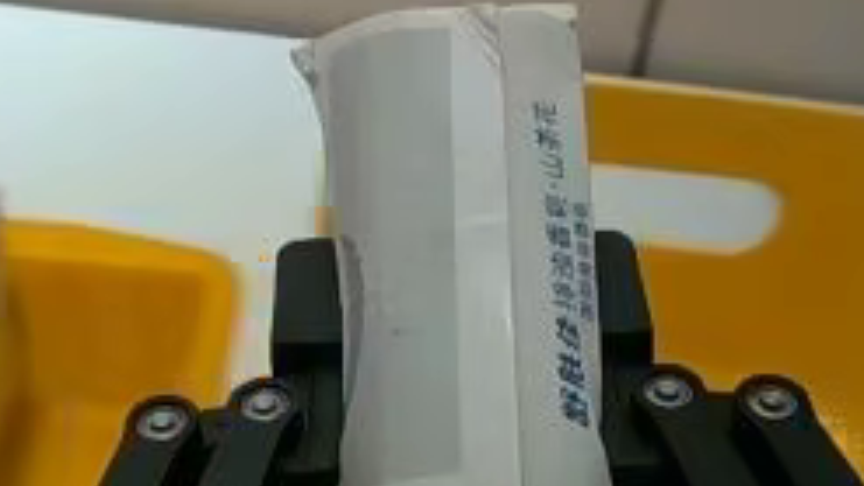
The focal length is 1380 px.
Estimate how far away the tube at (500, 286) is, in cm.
15.7
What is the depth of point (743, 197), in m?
0.567
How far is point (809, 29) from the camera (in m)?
0.583
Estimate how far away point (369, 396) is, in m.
0.153
